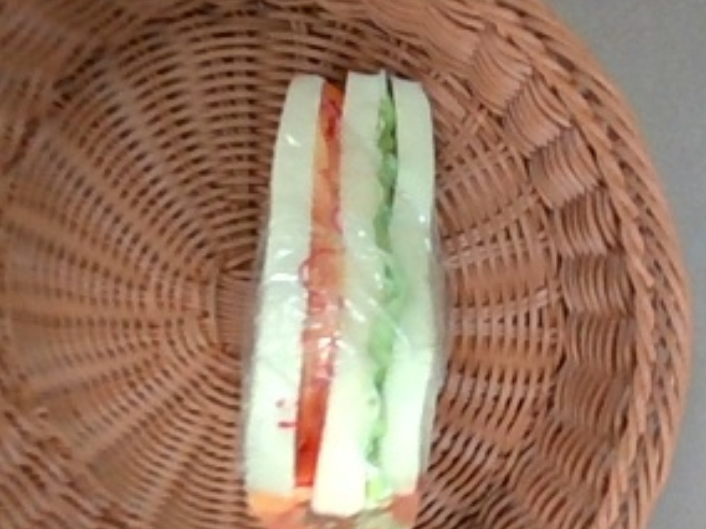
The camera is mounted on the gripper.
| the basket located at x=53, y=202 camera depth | 36.6 cm. |
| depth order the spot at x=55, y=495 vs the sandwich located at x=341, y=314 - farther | The spot at x=55, y=495. |
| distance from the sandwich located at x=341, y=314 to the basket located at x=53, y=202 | 15.3 cm. |
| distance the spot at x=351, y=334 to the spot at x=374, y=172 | 5.5 cm. |
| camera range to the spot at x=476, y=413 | 34.8 cm. |
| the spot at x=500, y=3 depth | 28.0 cm. |
